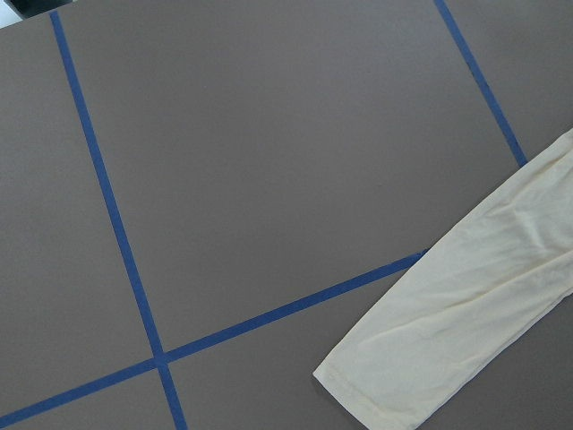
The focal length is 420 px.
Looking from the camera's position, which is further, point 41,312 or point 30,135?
point 30,135

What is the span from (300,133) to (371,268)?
0.154 metres

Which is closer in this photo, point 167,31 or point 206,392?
point 206,392

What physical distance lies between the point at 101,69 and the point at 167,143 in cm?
11.4

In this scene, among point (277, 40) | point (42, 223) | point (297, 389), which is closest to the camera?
point (297, 389)

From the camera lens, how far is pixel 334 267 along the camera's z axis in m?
0.403

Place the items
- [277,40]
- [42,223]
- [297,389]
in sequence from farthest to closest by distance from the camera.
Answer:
[277,40] → [42,223] → [297,389]

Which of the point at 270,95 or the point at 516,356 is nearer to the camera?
the point at 516,356

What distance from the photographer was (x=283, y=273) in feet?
1.323

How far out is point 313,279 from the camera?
0.401 metres

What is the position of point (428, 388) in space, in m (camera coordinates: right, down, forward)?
(0.129, 0.156, 0.379)

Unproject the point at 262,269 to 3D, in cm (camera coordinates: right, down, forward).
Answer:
(-2.3, 5.0, 40.4)

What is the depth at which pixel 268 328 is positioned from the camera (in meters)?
0.394

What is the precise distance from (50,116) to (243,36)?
22.2 cm

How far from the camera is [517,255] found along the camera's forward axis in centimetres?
40.0

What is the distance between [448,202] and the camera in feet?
1.354

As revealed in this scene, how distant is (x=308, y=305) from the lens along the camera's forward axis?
15.63 inches

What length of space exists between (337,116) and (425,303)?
205 millimetres

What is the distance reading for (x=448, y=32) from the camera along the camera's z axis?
0.447 meters

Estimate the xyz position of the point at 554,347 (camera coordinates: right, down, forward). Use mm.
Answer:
(248, 120, 384)

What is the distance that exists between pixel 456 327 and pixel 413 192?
134mm

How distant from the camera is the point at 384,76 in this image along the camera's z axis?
0.439 m

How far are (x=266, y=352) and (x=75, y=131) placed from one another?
299mm
